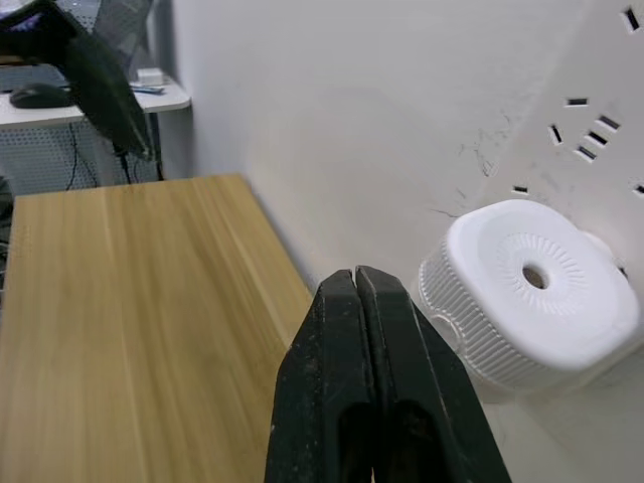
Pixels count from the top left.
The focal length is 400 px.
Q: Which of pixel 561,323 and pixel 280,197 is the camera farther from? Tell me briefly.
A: That would be pixel 280,197.
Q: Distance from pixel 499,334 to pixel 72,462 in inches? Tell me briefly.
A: Just about 13.3 inches.
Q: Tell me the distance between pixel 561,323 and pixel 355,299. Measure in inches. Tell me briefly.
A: About 2.5 inches apart.
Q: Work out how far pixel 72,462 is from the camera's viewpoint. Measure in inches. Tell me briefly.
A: 11.5 inches or so.
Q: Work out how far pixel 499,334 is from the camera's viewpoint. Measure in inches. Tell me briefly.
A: I'd say 3.9 inches.
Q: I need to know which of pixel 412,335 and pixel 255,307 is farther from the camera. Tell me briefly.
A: Pixel 255,307, it's more distant.
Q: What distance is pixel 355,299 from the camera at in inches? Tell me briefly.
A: Maybe 3.1 inches.
